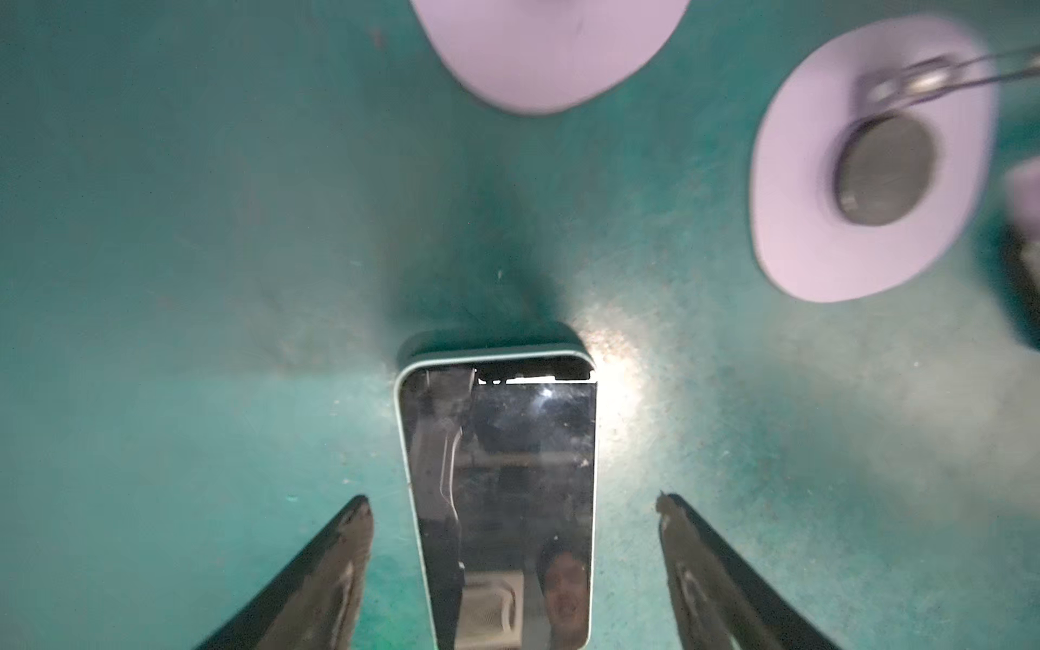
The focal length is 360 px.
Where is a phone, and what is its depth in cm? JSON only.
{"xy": [496, 411], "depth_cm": 13.4}
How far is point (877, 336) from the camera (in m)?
0.143
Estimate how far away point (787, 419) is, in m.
0.151
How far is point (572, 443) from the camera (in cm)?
14.1
